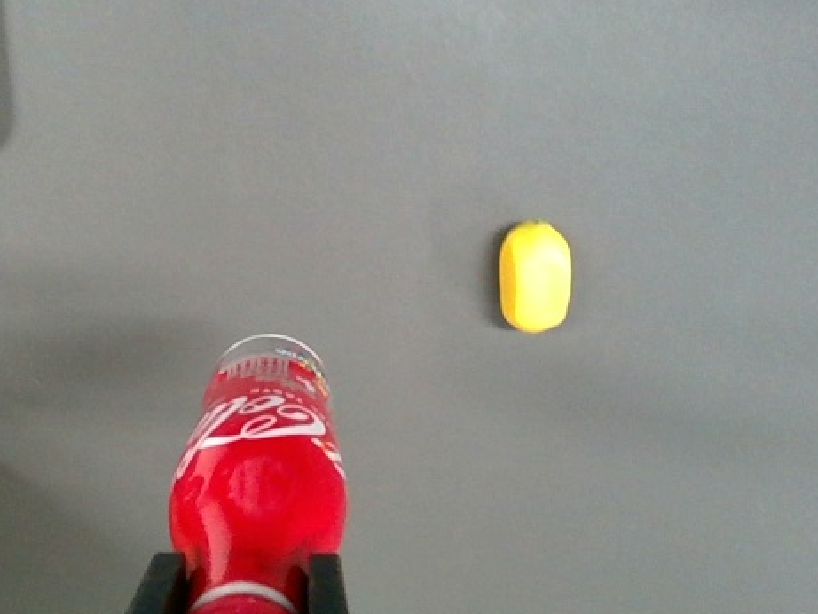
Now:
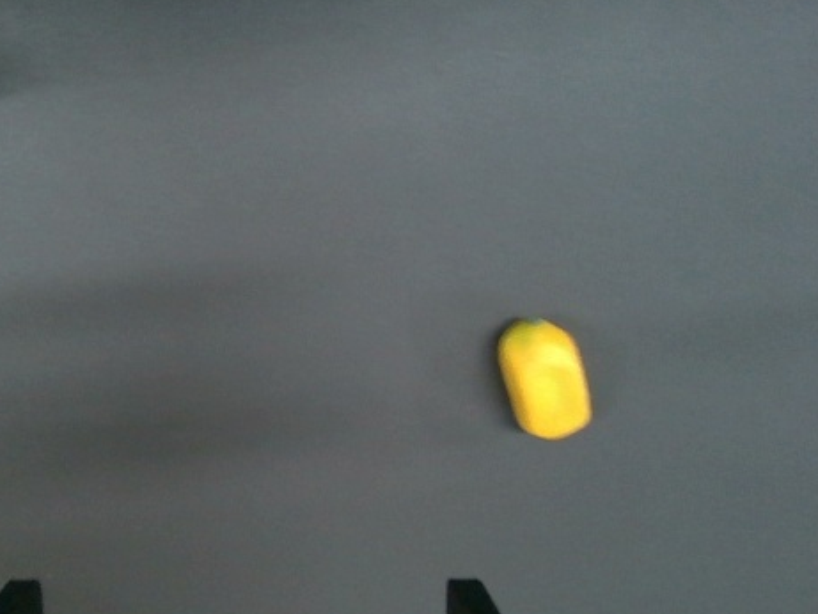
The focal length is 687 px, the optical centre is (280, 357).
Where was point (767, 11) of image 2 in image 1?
[786, 0]
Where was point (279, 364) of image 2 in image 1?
[306, 217]
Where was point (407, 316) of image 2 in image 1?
[429, 199]
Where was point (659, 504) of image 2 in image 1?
[596, 422]
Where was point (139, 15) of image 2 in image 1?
out of view
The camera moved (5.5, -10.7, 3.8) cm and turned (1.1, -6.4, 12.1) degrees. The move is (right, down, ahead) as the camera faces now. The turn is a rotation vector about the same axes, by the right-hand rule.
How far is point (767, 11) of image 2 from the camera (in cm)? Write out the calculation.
In image 1: (786, 0)
Lens distortion: small
Without the rotation = (786, 0) rotated by (-1.1, 6.4, -12.1) degrees = (812, -128)
Parallax in y = -128 - 11 = -139 px
Pixels from centre = -128 - 357 = -485 px
Depth = (focal length · move down - pixels from centre · move ahead) / parallax = (687 · (-10.7) - (-485) · 3.8) / (-139) = (-7350.9 - (-1843)) / (-139) = -5507.9 / (-139) = 39.6 cm
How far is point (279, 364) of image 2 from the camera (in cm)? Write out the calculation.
In image 1: (306, 217)
Lens distortion: small
Without the rotation = (306, 217) rotated by (-1.1, 6.4, -12.1) degrees = (354, 219)
Parallax in y = 219 - 364 = -145 px
Pixels from centre = 219 - 357 = -138 px
Depth = (focal length · move down - pixels from centre · move ahead) / parallax = (687 · (-10.7) - (-138) · 3.8) / (-145) = (-7350.9 - (-524.4)) / (-145) = -6826.5 / (-145) = 47.1 cm
